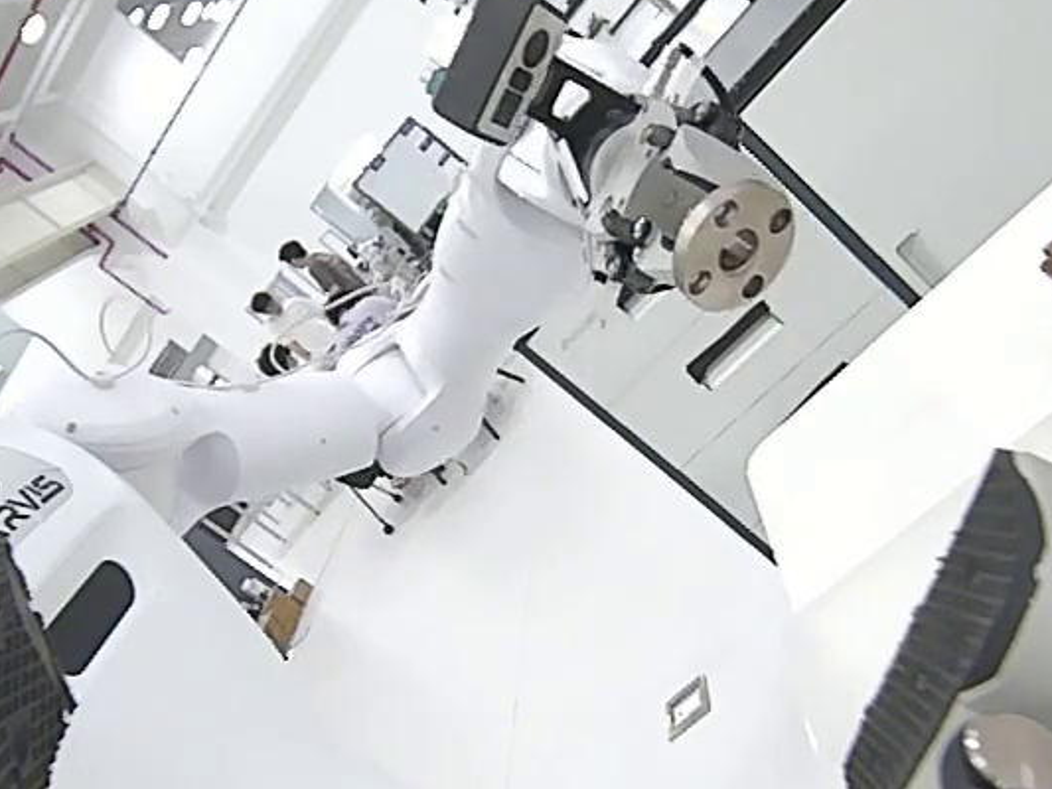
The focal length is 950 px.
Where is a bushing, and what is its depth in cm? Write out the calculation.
Position in the image: (731, 243)
Opposite edges: (683, 293), (782, 194)
Size in the image = √((782 - 683)² + (293 - 194)²) = 140 px
Physical size ≈ 5.6 cm
Distance from the camera = focal length × physical size / size in the image = 950 × 5.6 / 140 = 38.0 cm
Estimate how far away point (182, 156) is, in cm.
585.2
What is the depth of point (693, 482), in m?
1.218
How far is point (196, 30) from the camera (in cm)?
569.9
